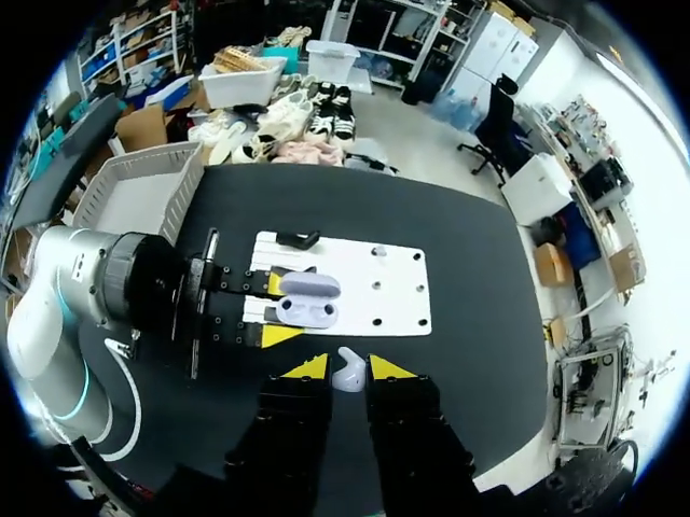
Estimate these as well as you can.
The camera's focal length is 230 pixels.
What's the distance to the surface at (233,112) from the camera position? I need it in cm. 71.6 cm.
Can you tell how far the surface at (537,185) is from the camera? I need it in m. 1.403 m.
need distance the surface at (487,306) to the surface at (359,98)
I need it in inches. 103.7 in.
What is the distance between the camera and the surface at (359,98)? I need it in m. 2.060 m.
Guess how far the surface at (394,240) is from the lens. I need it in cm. 41.7 cm.
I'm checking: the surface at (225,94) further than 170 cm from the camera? No.
